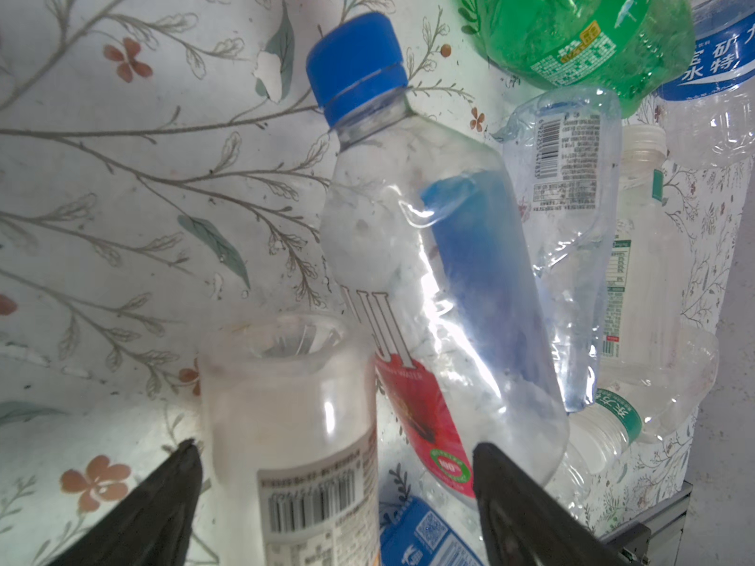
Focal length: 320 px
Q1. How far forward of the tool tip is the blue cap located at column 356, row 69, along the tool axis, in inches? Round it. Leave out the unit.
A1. 2

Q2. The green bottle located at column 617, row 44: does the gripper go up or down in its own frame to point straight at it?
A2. up

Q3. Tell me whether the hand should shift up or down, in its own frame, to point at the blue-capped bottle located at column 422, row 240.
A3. up

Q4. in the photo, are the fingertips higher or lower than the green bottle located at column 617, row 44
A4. lower

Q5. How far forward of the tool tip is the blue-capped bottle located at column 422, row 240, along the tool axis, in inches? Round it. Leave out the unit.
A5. 1

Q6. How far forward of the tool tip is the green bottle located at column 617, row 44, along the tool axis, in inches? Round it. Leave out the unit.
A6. 4

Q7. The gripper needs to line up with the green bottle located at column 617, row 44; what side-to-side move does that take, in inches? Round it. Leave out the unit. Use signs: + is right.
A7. 5

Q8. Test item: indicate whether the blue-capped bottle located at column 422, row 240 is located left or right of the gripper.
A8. right

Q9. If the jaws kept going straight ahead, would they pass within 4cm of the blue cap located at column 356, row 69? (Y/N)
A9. N

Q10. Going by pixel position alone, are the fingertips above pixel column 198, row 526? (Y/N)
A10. Y

